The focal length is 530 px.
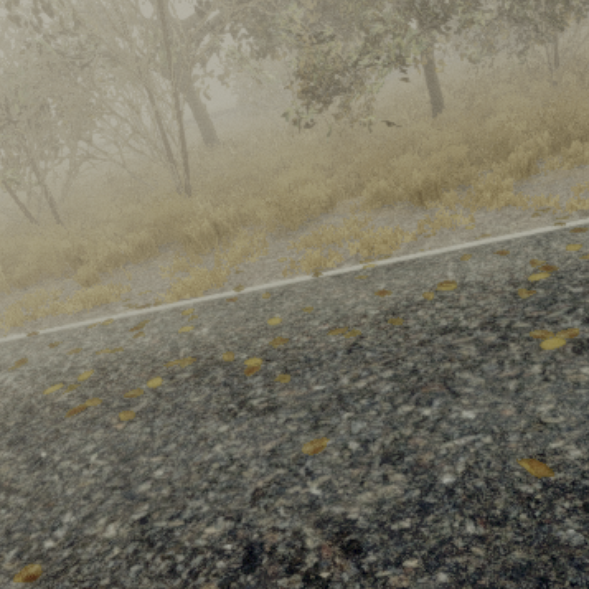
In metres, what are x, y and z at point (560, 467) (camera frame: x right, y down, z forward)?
(1.10, 0.72, 2.08)

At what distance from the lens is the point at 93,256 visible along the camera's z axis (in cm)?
806

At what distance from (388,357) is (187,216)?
18.2 feet

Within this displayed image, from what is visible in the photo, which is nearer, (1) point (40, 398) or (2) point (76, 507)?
(2) point (76, 507)

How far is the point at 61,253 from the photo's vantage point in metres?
8.41

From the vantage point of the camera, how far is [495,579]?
1713 mm

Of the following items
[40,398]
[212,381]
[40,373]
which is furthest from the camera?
[40,373]

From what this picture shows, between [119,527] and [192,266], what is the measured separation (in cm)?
489

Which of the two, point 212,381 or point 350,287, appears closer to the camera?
point 212,381

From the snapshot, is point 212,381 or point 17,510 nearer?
point 17,510

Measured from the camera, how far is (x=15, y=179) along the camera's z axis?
11.0 m

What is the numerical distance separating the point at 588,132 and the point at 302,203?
14.0 feet

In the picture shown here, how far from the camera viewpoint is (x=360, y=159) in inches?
367

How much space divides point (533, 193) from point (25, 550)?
6.08 m

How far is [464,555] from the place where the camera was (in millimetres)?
1834

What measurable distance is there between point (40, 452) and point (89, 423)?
33 cm

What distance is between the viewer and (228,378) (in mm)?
3567

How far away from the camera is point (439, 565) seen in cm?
182

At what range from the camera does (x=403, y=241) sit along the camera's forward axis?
5802 millimetres

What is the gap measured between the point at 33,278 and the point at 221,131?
622 inches

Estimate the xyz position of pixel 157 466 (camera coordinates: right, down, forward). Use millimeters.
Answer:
(-737, 938, 2844)

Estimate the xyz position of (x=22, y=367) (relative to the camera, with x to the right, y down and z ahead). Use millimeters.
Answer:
(-2421, 667, 4826)

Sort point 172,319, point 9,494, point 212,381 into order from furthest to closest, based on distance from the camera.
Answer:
point 172,319 → point 212,381 → point 9,494
